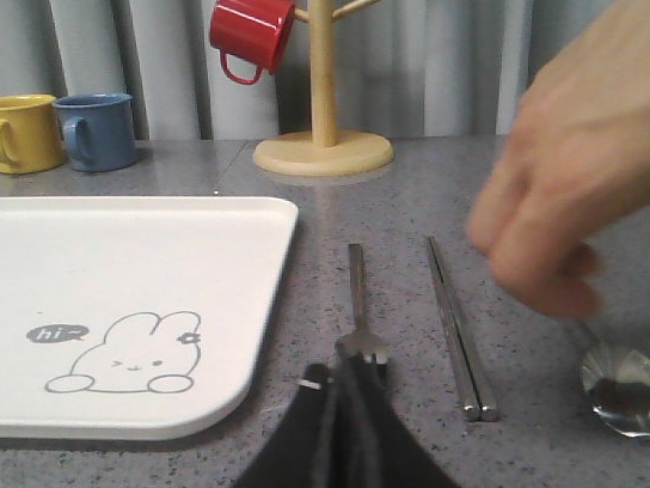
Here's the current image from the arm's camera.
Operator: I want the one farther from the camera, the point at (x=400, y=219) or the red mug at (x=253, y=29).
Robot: The red mug at (x=253, y=29).
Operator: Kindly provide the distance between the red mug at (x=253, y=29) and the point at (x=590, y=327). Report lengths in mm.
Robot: Somewhere around 412 mm.
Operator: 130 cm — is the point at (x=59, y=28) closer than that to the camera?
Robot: yes
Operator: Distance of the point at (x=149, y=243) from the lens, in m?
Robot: Close to 0.419 m.
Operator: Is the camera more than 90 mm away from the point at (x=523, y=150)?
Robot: yes
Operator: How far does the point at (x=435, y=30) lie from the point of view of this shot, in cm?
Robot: The point at (x=435, y=30) sits about 65.0 cm away.
